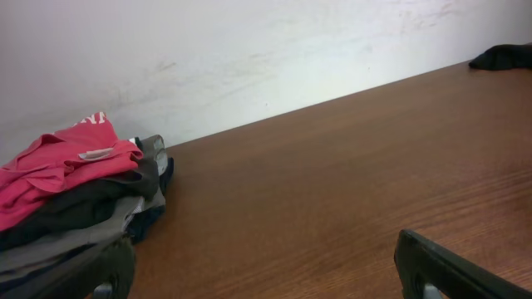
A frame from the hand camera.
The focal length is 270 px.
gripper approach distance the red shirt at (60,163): 9 inches.
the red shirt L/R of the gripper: Left.
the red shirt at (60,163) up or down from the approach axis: Down.
